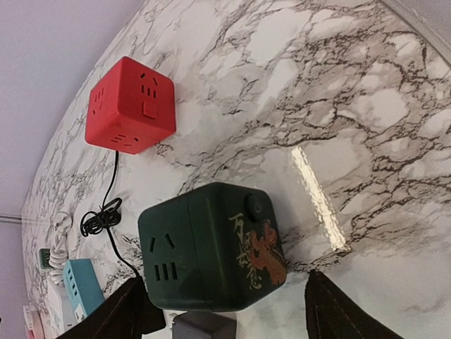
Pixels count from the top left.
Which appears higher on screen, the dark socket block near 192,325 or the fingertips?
the fingertips
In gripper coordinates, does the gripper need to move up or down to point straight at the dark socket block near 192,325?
down
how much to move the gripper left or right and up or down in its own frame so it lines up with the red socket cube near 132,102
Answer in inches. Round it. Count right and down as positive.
-3, -2
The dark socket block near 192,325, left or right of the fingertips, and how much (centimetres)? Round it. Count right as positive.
-2
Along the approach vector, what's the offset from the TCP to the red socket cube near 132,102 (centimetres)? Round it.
12
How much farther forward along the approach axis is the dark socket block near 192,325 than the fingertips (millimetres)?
13
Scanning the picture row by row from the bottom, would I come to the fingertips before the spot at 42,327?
no
